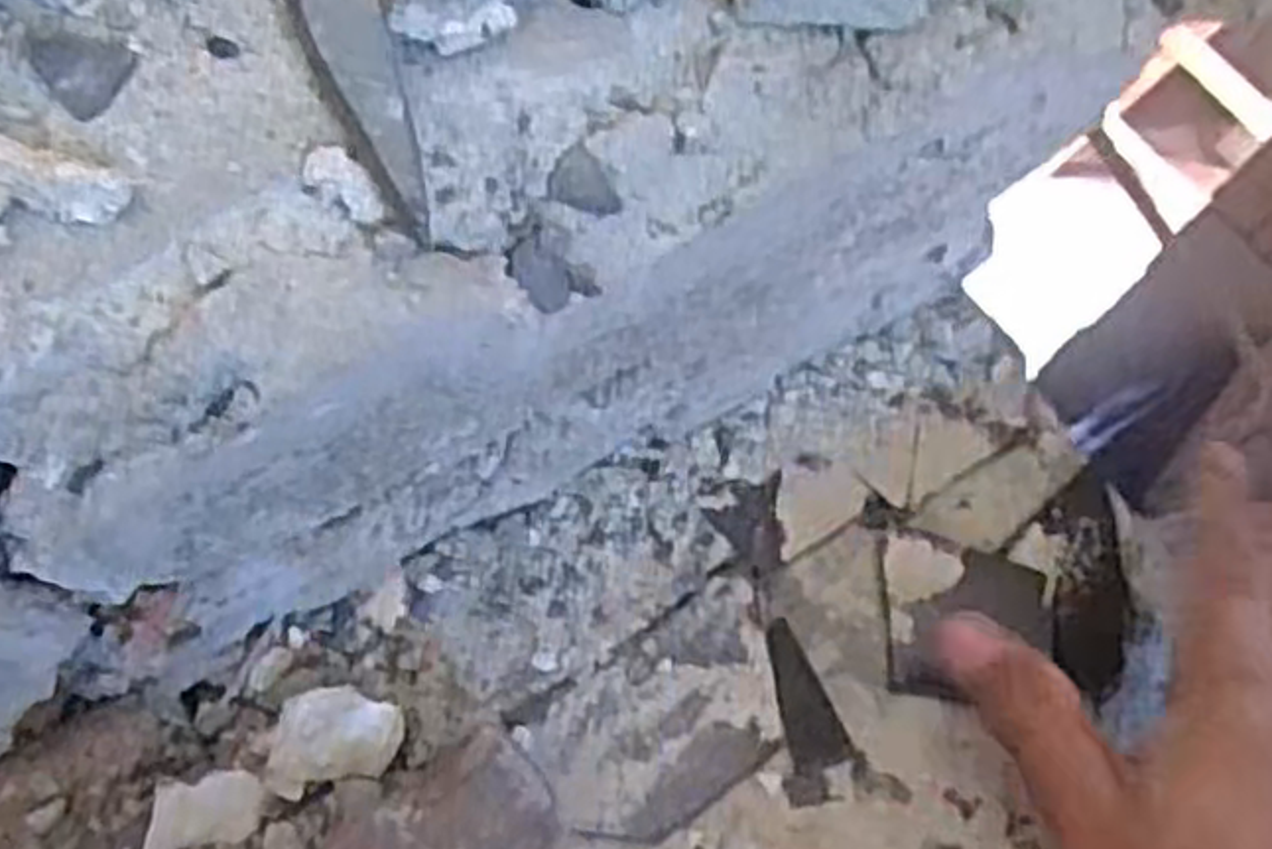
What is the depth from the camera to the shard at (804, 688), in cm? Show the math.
Edge pixels: (772, 620), (832, 766)
Physical size across the line of sight: about 4.7 cm
Apparent size = sqrt((832 - 772)^2 + (766 - 620)^2) = 158 px
Focal length: about 1270 px
Distance = focal length * physical size / apparent size = 1270 * 4.7 / 158 = 37.8 cm
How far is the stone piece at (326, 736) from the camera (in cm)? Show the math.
Edge pixels: (269, 738), (404, 738)
Physical size across the line of sight: about 3.7 cm
Apparent size = 404 - 269 = 135 px
Distance = focal length * physical size / apparent size = 1270 * 3.7 / 135 = 34.8 cm
